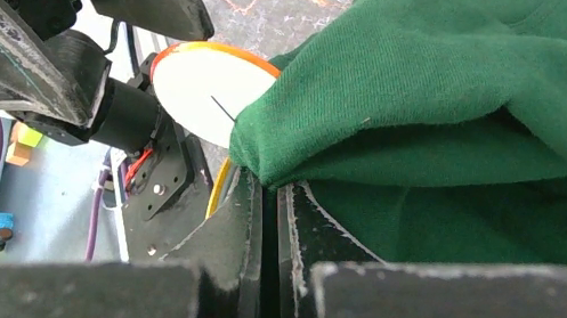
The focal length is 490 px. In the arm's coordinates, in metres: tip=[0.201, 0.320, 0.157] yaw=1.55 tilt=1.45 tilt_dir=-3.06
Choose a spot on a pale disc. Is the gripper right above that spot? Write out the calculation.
Pale disc: at (211, 78)
Spot straight below the gripper: (470, 261)
Gap right in the picture ≈ 0.013 m, ignoring height (the point only appears left of the landing spot because of the viewpoint)
Gap up in the picture ≈ 0.010 m
Picture right, in the arm's axes = (cos(yaw), sin(yaw)) = (cos(1.55), sin(1.55)) = (0.021, 1.000)
Picture up, in the arm's axes = (-sin(yaw), cos(yaw)) = (-1.000, 0.021)
Move = gap right × picture right + gap up × picture up = 0.013 × (0.021, 1.000) + 0.010 × (-1.000, 0.021) = (-0.010, 0.013) m
Target = tip + move = (0.201, 0.320) + (-0.010, 0.013) = (0.191, 0.333) m
Distance to move = √((-0.010)² + 0.013²) = 0.016 m
Lined up (within 0.02 m)? 0.016 < 0.02, so yes
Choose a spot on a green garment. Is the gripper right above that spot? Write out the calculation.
Green garment: at (527, 87)
Spot straight below the gripper: (470, 261)
Gap right in the picture ≈ 0.070 m
Gap up in the picture ≈ 0.014 m
Picture right, in the arm's axes = (cos(yaw), sin(yaw)) = (cos(1.55), sin(1.55)) = (0.021, 1.000)
Picture up, in the arm's axes = (-sin(yaw), cos(yaw)) = (-1.000, 0.021)
Move = gap right × picture right + gap up × picture up = 0.070 × (0.021, 1.000) + 0.014 × (-1.000, 0.021) = (-0.013, 0.070) m
Target = tip + move = (0.201, 0.320) + (-0.013, 0.070) = (0.188, 0.390) m
Distance to move = √((-0.013)² + 0.070²) = 0.071 m
Lined up (within 0.02 m)? 0.071 ≥ 0.02, so no
